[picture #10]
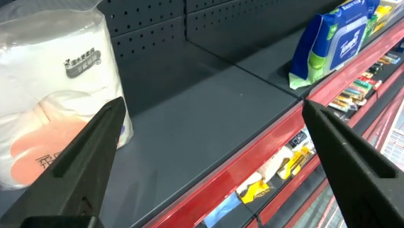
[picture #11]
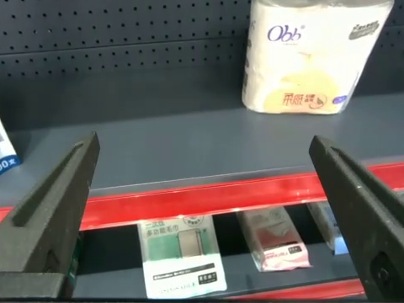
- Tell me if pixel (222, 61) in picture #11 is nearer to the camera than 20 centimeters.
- no
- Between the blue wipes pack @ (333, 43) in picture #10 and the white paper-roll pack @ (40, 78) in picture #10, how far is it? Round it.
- about 38 centimeters
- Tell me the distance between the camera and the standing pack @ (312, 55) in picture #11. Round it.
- about 35 centimeters
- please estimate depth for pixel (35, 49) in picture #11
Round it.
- about 47 centimeters
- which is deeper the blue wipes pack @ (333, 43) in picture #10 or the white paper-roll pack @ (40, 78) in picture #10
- the blue wipes pack
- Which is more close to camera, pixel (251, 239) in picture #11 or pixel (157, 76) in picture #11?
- pixel (157, 76) in picture #11
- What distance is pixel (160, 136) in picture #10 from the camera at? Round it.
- about 32 centimeters
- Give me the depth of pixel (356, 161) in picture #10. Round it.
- about 9 centimeters
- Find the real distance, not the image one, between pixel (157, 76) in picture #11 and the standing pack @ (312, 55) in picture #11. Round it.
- about 27 centimeters
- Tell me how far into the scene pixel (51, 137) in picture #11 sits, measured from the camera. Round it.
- about 38 centimeters
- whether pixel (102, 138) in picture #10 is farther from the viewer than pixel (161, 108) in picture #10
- no
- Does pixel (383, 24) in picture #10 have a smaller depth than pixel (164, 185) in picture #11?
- no
